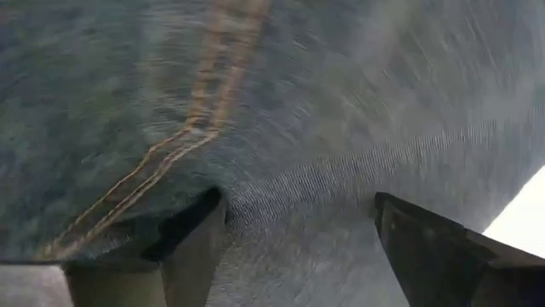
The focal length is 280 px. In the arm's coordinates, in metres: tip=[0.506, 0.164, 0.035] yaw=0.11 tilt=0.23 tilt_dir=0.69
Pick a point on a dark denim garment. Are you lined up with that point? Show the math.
Dark denim garment: at (335, 101)
Going straight down, the gripper lands at: (300, 204)
Offset right in the image ≈ 0.012 m
Offset up in the image ≈ 0.040 m
Image right, in the arm's axes = (cos(yaw), sin(yaw)) = (cos(0.11), sin(0.11)) = (0.994, 0.110)
Image up, in the arm's axes = (-sin(yaw), cos(yaw)) = (-0.110, 0.994)
Move = offset right × image right + offset up × image up = 0.012 × (0.994, 0.110) + 0.040 × (-0.110, 0.994) = (0.008, 0.041) m
New position = tip + move = (0.506, 0.164) + (0.008, 0.041) = (0.514, 0.205) m
Length of the move = √(0.008² + 0.041²) = 0.042 m
Lined up (within 0.02 m)? 0.042 ≥ 0.02, so no
